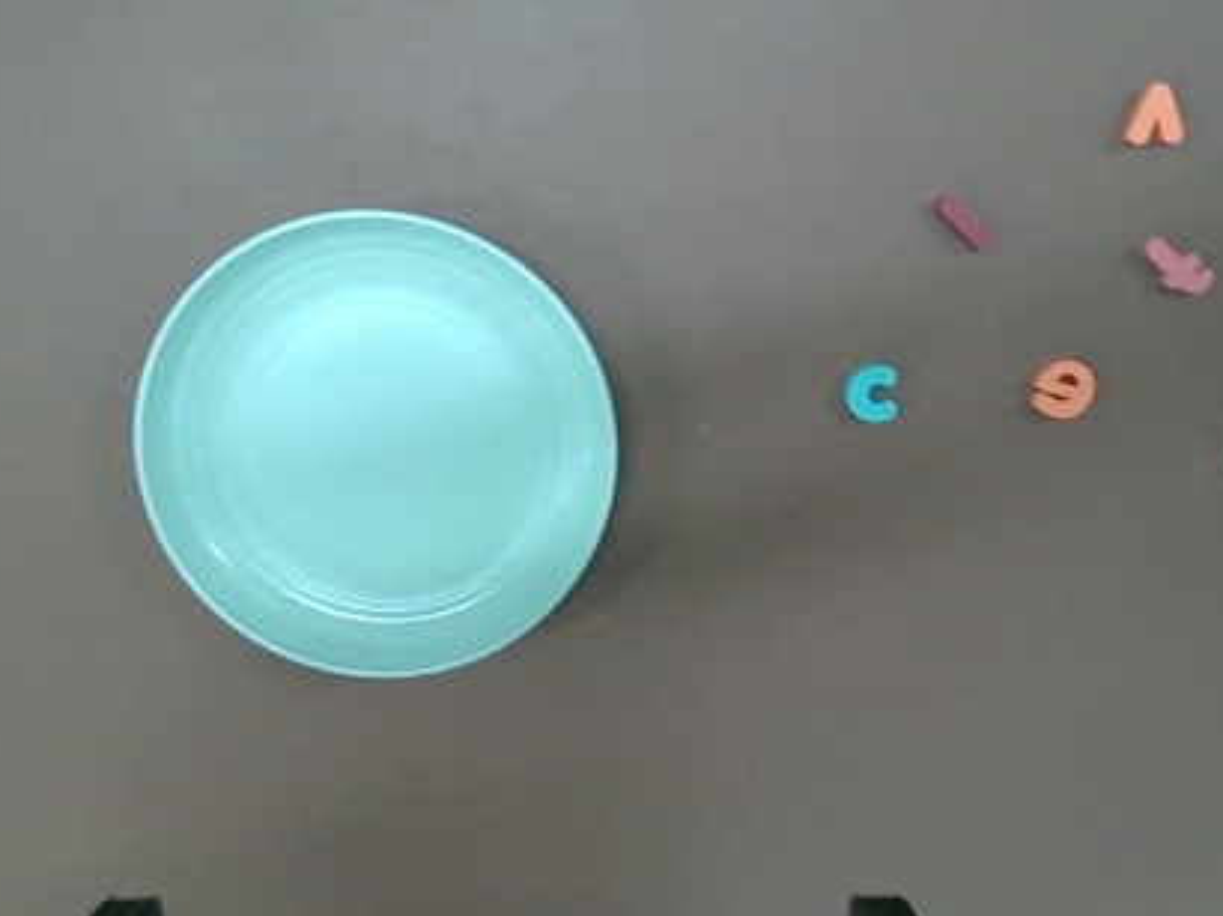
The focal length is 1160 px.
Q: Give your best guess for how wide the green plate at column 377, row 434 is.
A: Around 19.7cm across.
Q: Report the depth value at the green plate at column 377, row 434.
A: Its depth is about 49.4cm.
